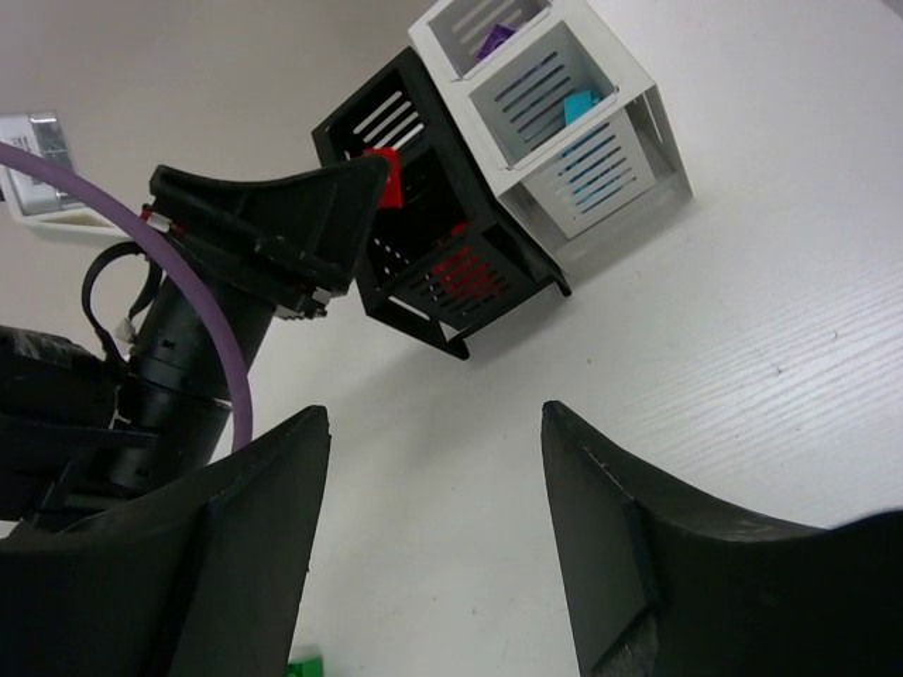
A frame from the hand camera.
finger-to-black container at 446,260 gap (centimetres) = 21.9
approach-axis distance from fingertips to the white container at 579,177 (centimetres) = 23.1
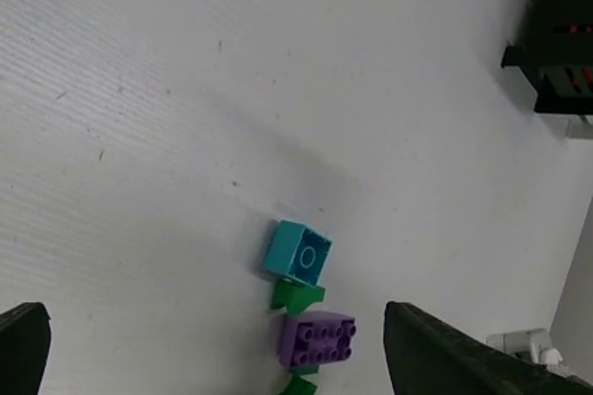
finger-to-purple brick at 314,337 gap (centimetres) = 22.8
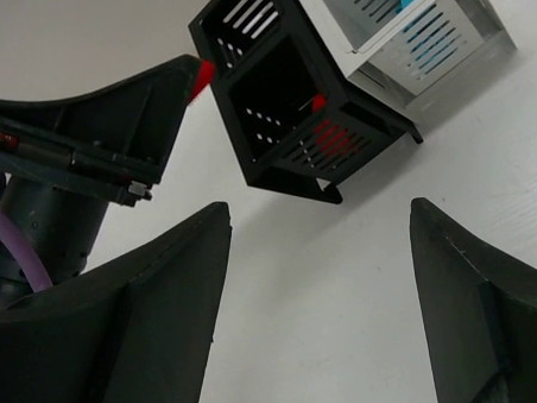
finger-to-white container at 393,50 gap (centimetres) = 21.2
